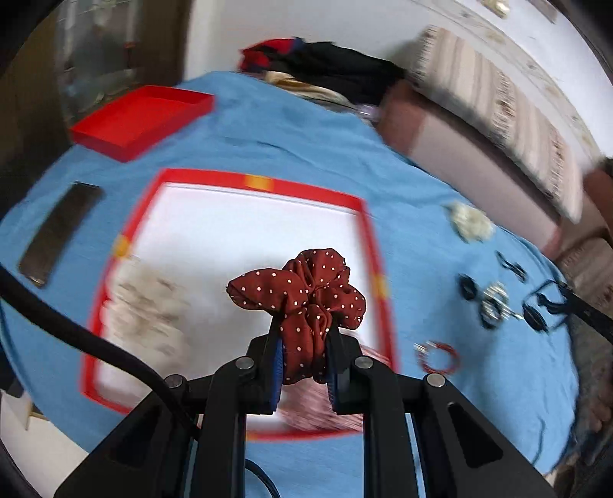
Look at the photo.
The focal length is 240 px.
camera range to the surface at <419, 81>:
387 mm.
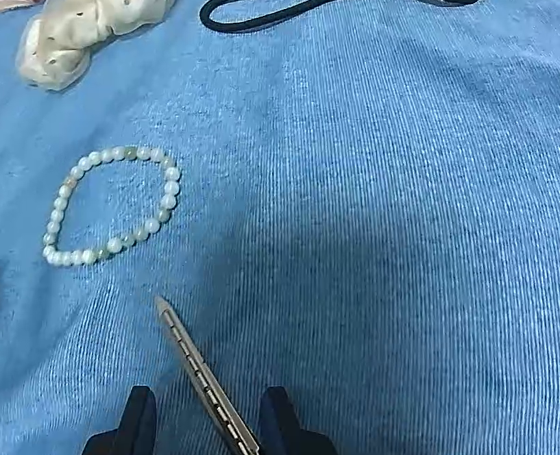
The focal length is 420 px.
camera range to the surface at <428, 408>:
101 mm.
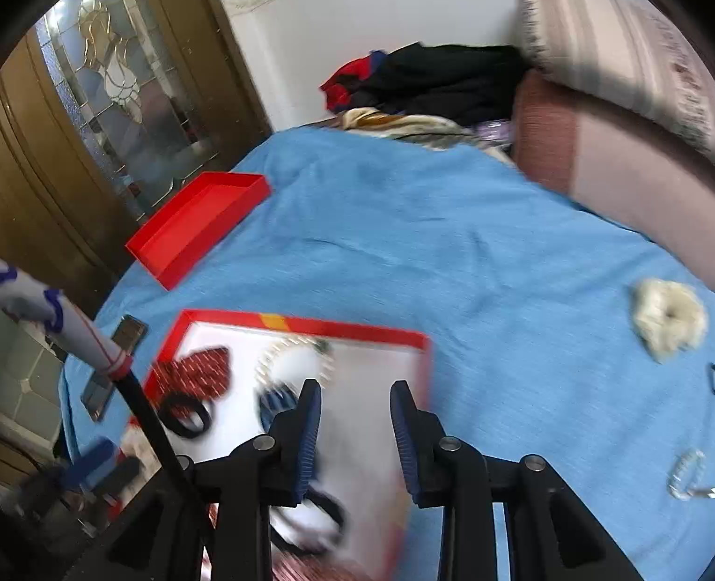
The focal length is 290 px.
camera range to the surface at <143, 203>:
657 mm.
